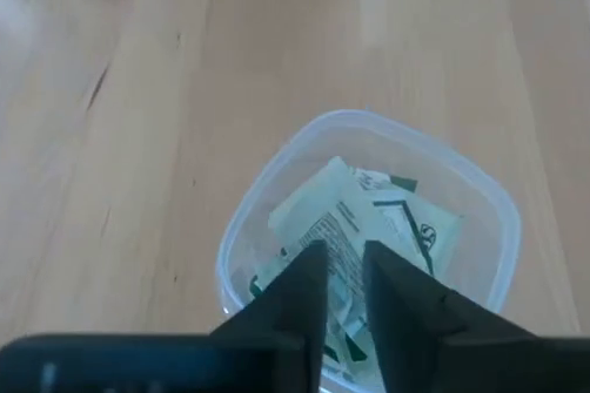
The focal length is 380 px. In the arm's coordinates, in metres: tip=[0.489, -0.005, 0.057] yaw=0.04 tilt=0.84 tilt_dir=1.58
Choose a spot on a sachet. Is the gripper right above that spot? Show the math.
Sachet: pixel (370, 229)
Spot straight below the gripper: (339, 284)
Error right in the image ≈ 0.012 m
Error up in the image ≈ 0.019 m
Image right, in the arm's axes = (cos(yaw), sin(yaw)) = (cos(0.04), sin(0.04)) = (0.999, 0.040)
Image up, in the arm's axes = (-sin(yaw), cos(yaw)) = (-0.040, 0.999)
Move = error right × image right + error up × image up = 0.012 × (0.999, 0.040) + 0.019 × (-0.040, 0.999) = (0.011, 0.019) m
Goal = tip + move = (0.489, -0.005) + (0.011, 0.019) = (0.500, 0.014) m
Distance to move = √(0.011² + 0.019²) = 0.022 m
Lined up (within 0.02 m)? 0.022 ≥ 0.02, so no
